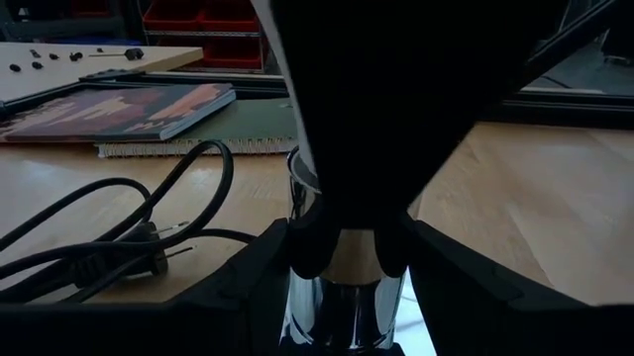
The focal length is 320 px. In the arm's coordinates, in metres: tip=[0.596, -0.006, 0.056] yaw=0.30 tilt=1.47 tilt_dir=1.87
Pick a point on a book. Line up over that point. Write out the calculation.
Book: at (144, 114)
Going straight down, the gripper lands at: (340, 343)
Gap right in the picture: about -0.181 m
Gap up in the picture: about 0.214 m
Picture right, in the arm's axes = (cos(yaw), sin(yaw)) = (cos(0.30), sin(0.30)) = (0.955, 0.296)
Picture up, in the arm's axes = (-sin(yaw), cos(yaw)) = (-0.296, 0.955)
Move = gap right * picture right + gap up * picture up = -0.181 * (0.955, 0.296) + 0.214 * (-0.296, 0.955) = (-0.236, 0.151) m
New position = tip + move = (0.596, -0.006) + (-0.236, 0.151) = (0.360, 0.145) m
Distance to move = sqrt((-0.236)^2 + 0.151^2) = 0.280 m
Lined up already (within 0.02 m)? 0.280 >= 0.02, so no
